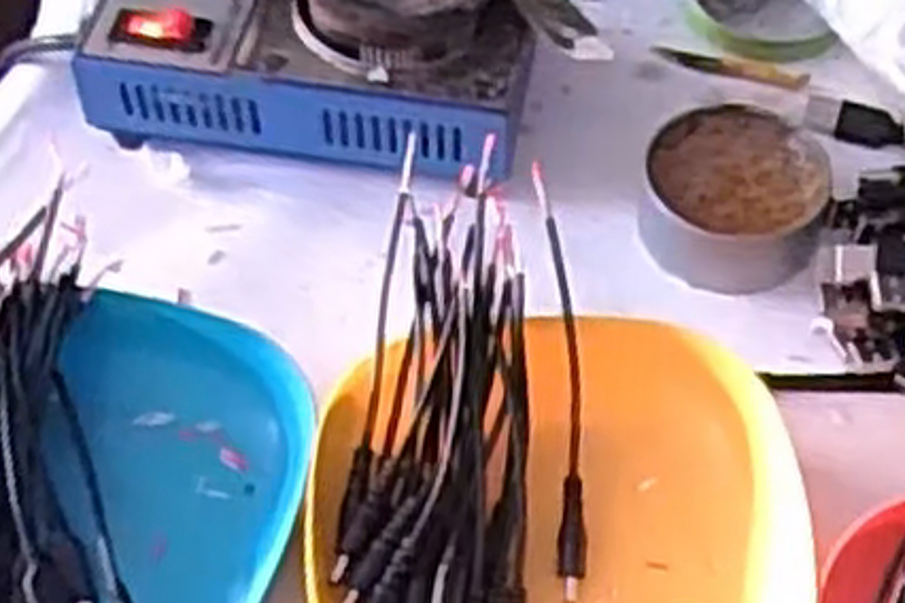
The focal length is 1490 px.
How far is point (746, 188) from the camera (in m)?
0.504
